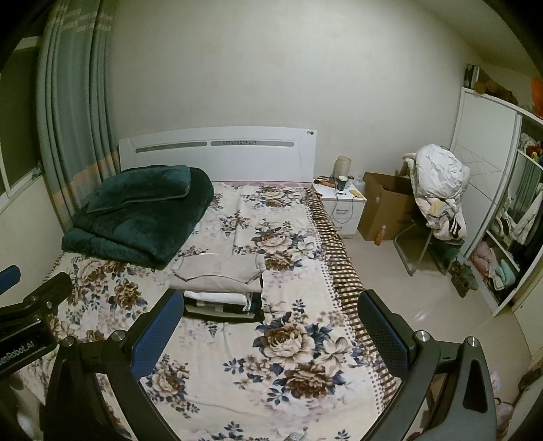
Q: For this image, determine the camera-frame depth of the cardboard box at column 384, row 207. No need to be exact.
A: 1.6 m.
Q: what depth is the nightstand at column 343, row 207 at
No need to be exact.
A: 1.6 m.
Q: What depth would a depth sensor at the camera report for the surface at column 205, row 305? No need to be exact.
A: 0.6 m.
